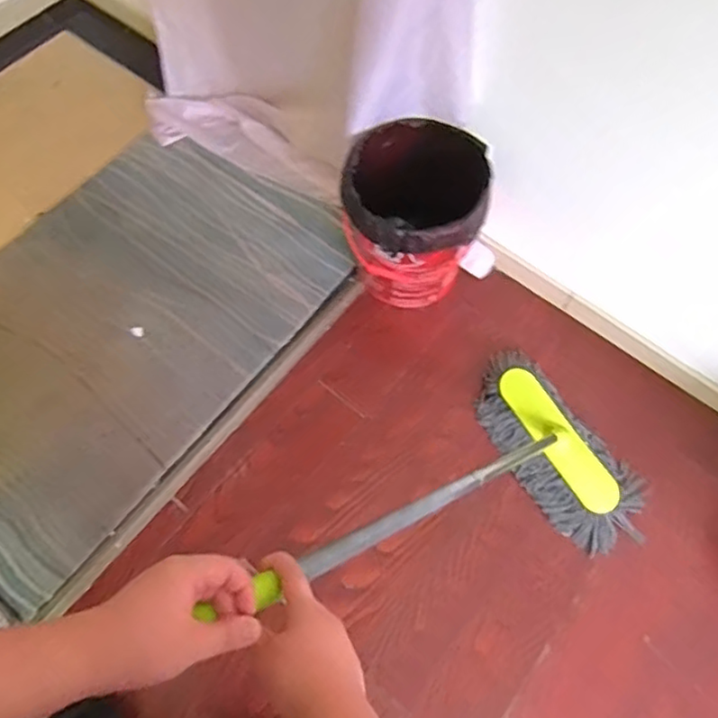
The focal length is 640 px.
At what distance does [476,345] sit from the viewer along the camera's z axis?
1646 millimetres

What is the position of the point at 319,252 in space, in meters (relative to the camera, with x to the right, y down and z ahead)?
(-0.107, -0.292, 1.752)

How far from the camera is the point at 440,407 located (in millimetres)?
1584

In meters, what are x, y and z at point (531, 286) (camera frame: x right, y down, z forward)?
(0.460, -0.193, 1.681)

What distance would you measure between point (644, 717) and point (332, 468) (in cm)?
83.0

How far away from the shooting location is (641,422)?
1591mm

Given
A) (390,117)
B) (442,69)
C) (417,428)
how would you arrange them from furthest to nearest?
(417,428)
(390,117)
(442,69)

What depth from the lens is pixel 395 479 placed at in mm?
1522

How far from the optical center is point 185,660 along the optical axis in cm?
47.5

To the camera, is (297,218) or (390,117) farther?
(297,218)

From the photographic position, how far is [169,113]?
1973 millimetres

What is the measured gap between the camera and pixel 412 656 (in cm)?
138.1

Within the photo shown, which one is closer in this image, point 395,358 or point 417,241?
point 417,241

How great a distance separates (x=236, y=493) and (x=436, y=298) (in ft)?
2.27

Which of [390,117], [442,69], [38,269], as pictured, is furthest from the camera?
[38,269]

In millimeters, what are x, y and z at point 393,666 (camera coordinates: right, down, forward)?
(74, 638, 1374)

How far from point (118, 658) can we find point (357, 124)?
1.21 meters

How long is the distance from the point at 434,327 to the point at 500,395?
257 millimetres

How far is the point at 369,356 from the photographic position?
1.65 meters

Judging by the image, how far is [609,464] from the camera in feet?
4.97

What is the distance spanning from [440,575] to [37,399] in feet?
3.46

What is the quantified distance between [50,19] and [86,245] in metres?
1.05

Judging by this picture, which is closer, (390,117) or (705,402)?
(390,117)
